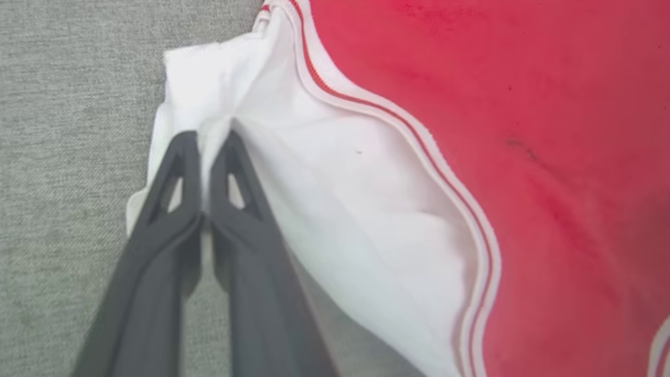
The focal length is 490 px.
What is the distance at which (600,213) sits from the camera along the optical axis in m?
0.217

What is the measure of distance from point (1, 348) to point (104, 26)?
11.0 cm

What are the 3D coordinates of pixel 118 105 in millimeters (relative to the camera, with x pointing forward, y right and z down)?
(157, -74, -28)

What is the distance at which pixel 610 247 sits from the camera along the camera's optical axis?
21.3 cm

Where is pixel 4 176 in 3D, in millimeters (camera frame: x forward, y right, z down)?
(140, -104, -2)

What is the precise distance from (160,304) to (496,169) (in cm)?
16.7

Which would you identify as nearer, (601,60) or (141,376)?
(141,376)

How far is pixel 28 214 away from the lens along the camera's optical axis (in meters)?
0.141

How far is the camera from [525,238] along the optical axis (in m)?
0.202

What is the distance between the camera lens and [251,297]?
0.225 ft

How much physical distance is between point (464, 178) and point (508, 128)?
3.5cm

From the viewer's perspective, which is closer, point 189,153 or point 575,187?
point 189,153

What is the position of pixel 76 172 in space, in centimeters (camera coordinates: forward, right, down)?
(14.8, -8.3, -0.4)

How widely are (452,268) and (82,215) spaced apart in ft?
0.401

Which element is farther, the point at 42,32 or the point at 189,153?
the point at 42,32

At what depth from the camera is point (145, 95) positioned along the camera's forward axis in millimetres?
161

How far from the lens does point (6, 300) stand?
0.136 metres

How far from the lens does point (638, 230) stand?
0.224m

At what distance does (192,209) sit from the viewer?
77 mm

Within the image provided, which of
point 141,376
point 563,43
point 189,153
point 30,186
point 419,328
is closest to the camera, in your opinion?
point 141,376

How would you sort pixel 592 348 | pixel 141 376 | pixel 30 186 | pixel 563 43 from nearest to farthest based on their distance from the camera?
pixel 141 376, pixel 30 186, pixel 592 348, pixel 563 43

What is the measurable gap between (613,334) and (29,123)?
0.716 feet

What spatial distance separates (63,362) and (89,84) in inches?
3.48
